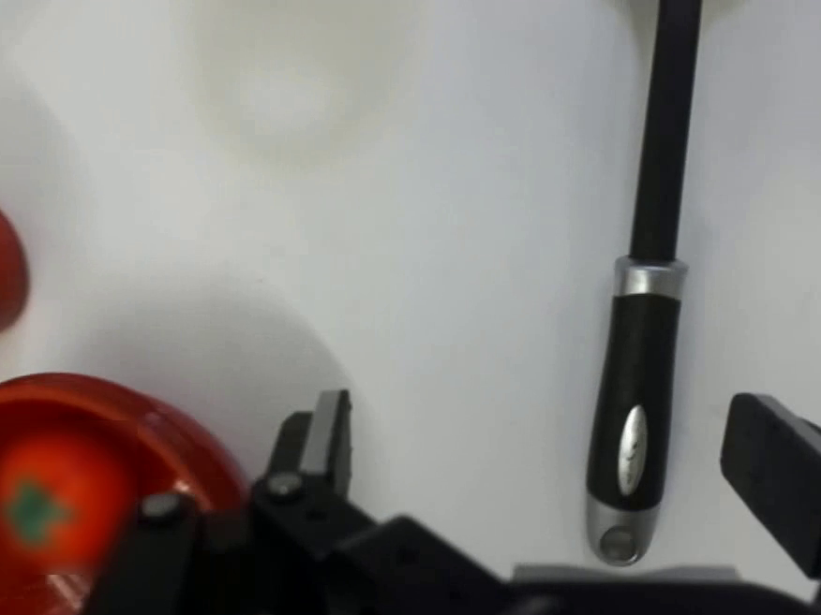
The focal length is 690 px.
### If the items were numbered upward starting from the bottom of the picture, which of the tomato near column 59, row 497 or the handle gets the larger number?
The handle.

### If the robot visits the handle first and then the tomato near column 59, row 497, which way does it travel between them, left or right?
Left.

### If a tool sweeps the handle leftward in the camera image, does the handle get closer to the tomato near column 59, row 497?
Yes.

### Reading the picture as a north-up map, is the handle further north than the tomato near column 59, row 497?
Yes.

